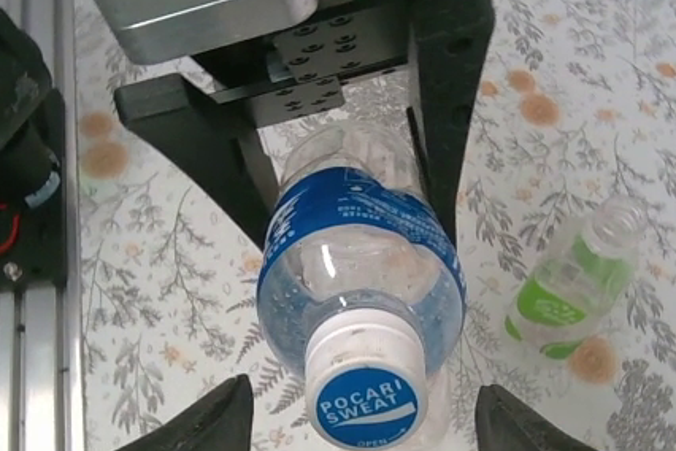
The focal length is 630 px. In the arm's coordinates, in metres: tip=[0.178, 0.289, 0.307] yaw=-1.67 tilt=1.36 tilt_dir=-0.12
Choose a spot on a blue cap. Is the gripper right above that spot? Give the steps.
Blue cap: pixel (368, 396)
Going straight down, the gripper lands at: (363, 396)
Gap right in the picture ≈ 0.000 m
Gap up in the picture ≈ -0.001 m
Picture right, in the arm's axes = (cos(yaw), sin(yaw)) = (cos(-1.67), sin(-1.67)) = (-0.099, -0.995)
Picture up, in the arm's axes = (-sin(yaw), cos(yaw)) = (0.995, -0.099)
Move = gap right * picture right + gap up * picture up = 0.000 * (-0.099, -0.995) + (-0.001) * (0.995, -0.099) = (-0.001, 0.000) m
Target = tip + move = (0.178, 0.289) + (-0.001, 0.000) = (0.177, 0.289) m
Length of the move = sqrt((-0.001)^2 + 0.000^2) = 0.001 m
Lined up (within 0.02 m)? 0.001 < 0.02, so yes
